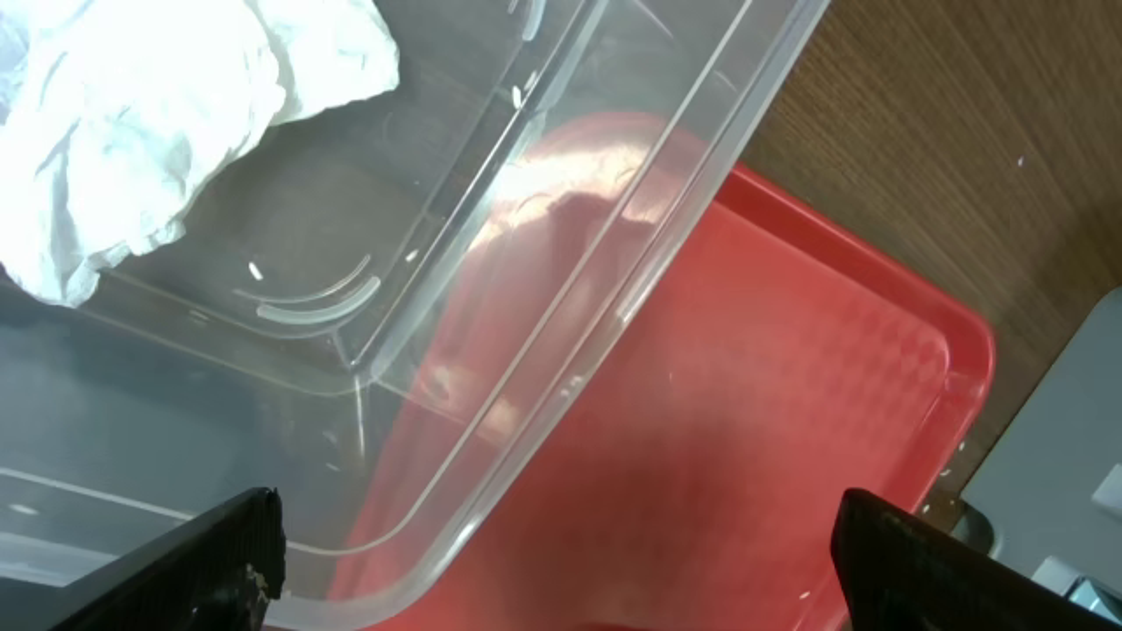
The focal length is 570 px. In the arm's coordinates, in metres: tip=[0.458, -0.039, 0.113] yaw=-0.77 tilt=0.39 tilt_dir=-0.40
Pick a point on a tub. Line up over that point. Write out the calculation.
Tub: pixel (579, 228)
Where the gripper would land: (526, 463)
Gap right in the image ≈ 0.051 m
Gap up in the image ≈ 0.027 m
Image right, in the arm's axes = (cos(yaw), sin(yaw)) = (cos(-0.77), sin(-0.77)) = (0.718, -0.696)
Image up, in the arm's axes = (-sin(yaw), cos(yaw)) = (0.696, 0.718)
Move = gap right × image right + gap up × image up = 0.051 × (0.718, -0.696) + 0.027 × (0.696, 0.718) = (0.055, -0.016) m
New position = tip + move = (0.458, -0.039) + (0.055, -0.016) = (0.513, -0.055) m
Distance to move = √(0.055² + (-0.016)²) = 0.057 m
Lined up before moving (within 0.02 m)? 0.057 ≥ 0.02, so no
